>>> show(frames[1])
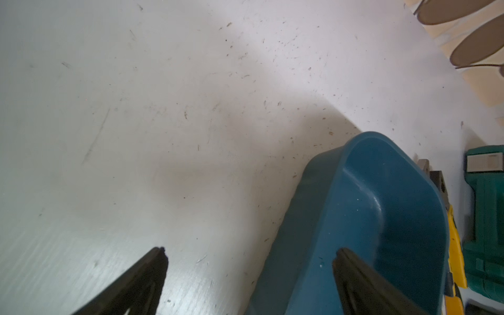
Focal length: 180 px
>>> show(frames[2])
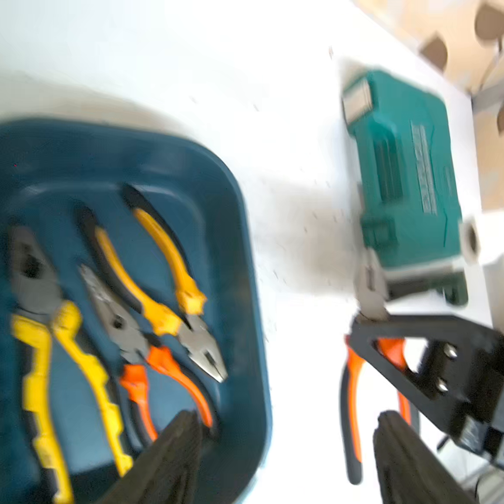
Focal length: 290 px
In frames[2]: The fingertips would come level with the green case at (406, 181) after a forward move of 317 mm.
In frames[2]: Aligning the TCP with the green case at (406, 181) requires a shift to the right.
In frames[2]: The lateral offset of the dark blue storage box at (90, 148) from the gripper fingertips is 130 mm left.
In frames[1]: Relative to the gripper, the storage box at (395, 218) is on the right.
